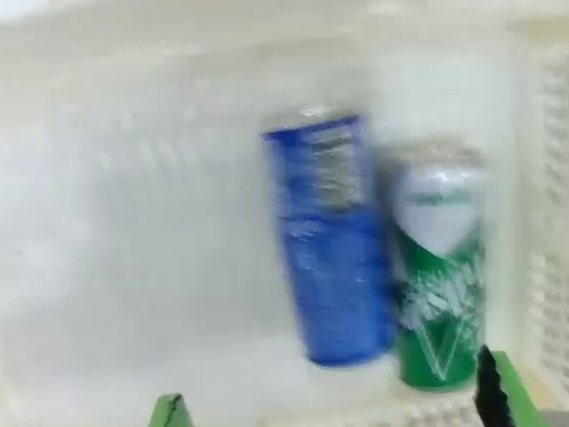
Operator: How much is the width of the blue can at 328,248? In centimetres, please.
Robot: 5.6 cm
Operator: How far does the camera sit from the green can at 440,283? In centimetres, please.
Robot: 25.8 cm
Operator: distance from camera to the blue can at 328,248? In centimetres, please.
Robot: 24.9 cm
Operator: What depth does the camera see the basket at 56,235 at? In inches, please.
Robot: 11.1 in
